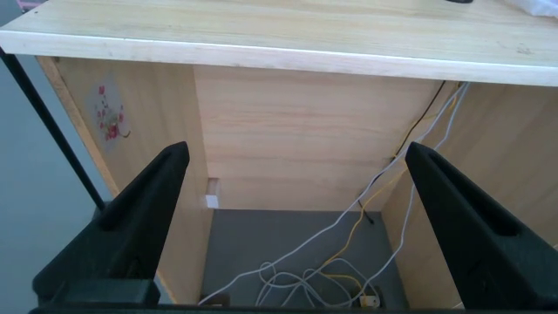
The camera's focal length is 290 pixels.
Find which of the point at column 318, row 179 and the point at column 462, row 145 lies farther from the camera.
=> The point at column 318, row 179
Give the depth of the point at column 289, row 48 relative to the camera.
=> 250 mm
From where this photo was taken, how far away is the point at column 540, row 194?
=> 595 mm
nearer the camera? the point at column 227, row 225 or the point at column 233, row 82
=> The point at column 233, row 82
